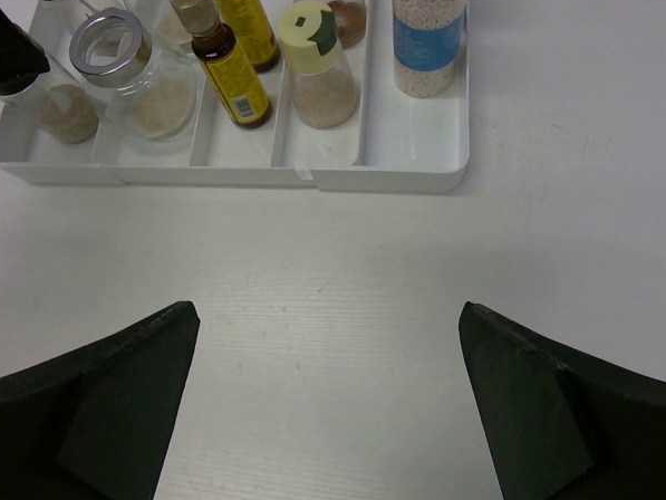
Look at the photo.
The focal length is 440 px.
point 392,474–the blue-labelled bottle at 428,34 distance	352 millimeters
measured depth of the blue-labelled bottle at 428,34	351 millimeters
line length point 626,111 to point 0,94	571 millimeters
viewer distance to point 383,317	380 millimeters
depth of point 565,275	370 millimeters
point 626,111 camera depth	403 millimeters
